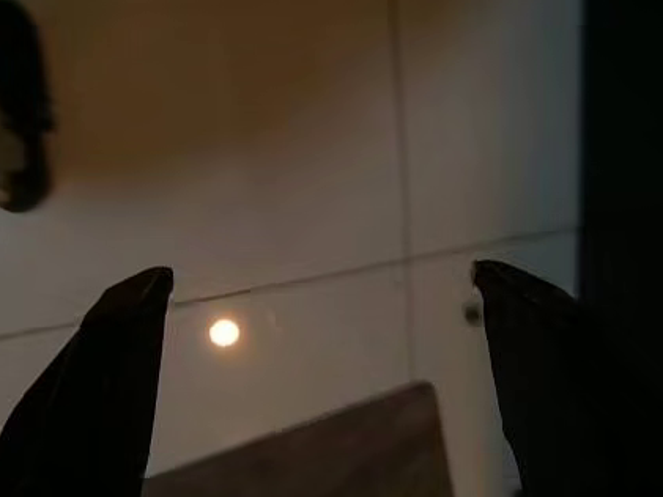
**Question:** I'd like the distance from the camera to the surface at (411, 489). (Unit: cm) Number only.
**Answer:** 81.7

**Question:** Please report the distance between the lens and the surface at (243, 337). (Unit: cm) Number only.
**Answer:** 69.1

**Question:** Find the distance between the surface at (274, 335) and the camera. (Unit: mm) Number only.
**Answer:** 703

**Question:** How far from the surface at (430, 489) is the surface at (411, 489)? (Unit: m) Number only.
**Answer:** 0.026

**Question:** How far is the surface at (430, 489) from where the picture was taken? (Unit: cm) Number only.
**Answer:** 82.6

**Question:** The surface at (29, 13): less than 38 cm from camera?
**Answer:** No.

